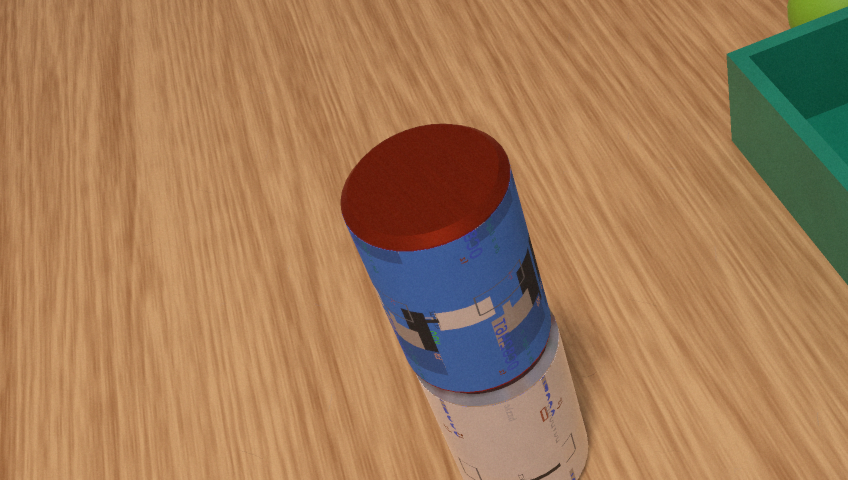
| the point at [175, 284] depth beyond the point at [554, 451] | 0.223 meters |
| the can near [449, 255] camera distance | 0.425 meters |
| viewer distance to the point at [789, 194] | 0.652 meters |
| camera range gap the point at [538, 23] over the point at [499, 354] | 0.386 meters |
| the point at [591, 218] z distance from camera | 0.703 meters |
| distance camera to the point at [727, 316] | 0.624 meters |
